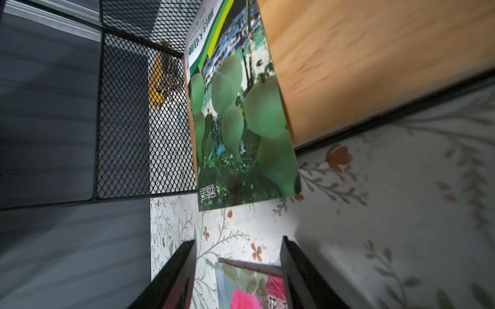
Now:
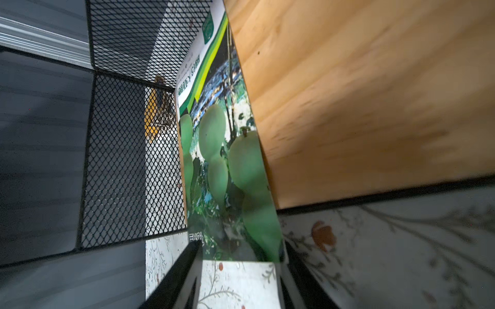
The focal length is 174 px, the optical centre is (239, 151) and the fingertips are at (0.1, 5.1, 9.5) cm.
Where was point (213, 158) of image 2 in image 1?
[228, 109]
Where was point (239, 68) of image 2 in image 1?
[258, 13]
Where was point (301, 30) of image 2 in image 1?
out of view
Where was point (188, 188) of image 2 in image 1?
[199, 145]
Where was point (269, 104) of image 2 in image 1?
[292, 39]
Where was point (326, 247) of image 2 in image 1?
[341, 167]
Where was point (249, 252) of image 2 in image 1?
[263, 191]
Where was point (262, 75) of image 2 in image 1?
[285, 9]
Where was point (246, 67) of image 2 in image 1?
[266, 7]
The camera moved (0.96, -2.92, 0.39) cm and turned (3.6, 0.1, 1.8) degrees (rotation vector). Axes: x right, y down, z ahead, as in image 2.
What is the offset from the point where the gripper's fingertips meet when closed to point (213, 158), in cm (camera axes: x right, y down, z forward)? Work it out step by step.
Same point in image 1: (228, 109)
Lens distortion: small, but non-square pixels can throw off triangulation
Depth: about 13.0 cm
Right of the camera = (x - centre x) * depth / focal length = (213 - 239) * 13.0 / 174 = -1.9 cm
Down from the camera = (y - centre y) * depth / focal length = (158 - 151) * 13.0 / 174 = 0.5 cm
From the fingertips = (right, down, depth) - fingertips = (-1.9, 0.5, 13.0) - (0.1, 5.1, 9.5) = (-2.0, -4.6, 3.5) cm
Between the fingers? no
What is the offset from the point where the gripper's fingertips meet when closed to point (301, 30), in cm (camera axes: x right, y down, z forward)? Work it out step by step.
Same point in image 1: out of view, so can't triangulate
Depth: about 7.5 cm
Right of the camera: about 2.7 cm
Down from the camera: about -4.9 cm
From the fingertips = (right, down, depth) - fingertips = (2.7, -4.9, 7.5) - (0.1, 5.1, 9.5) = (2.6, -10.0, -2.0) cm
Between the fingers? no
